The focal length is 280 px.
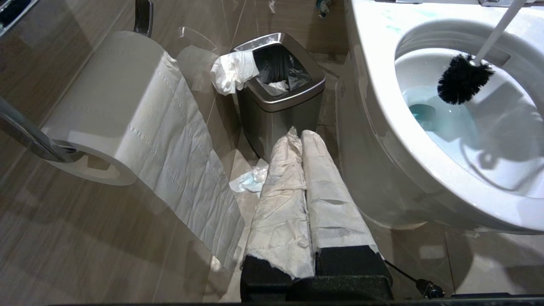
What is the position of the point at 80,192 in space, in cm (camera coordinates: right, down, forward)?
(-18.8, 3.1, 27.0)

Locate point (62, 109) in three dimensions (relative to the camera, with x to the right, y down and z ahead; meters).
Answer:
(-0.141, -0.034, 0.184)

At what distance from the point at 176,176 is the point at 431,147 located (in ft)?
1.135

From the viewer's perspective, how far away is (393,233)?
0.744m

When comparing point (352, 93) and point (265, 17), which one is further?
point (265, 17)

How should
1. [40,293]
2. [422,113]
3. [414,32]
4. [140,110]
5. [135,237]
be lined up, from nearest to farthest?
[140,110]
[40,293]
[135,237]
[414,32]
[422,113]

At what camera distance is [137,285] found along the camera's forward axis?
39.1 centimetres

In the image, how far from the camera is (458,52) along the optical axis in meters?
0.594

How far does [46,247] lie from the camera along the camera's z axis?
0.240 metres

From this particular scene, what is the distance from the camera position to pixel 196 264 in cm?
61.8

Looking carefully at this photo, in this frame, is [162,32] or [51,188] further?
[162,32]

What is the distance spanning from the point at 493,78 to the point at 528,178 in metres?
0.240

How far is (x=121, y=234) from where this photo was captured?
342 mm

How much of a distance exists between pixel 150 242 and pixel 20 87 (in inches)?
10.79

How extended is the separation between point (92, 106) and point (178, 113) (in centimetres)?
7.2

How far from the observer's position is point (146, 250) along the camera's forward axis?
40.6 cm

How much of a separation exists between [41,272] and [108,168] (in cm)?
12.2

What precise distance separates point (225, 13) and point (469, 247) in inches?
33.56

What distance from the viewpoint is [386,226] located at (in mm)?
740

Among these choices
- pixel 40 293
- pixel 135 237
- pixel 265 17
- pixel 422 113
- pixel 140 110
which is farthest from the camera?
pixel 265 17

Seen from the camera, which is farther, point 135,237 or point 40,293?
point 135,237

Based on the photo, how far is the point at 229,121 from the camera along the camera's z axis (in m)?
0.786

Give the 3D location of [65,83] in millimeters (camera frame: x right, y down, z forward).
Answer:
(-179, -66, 237)
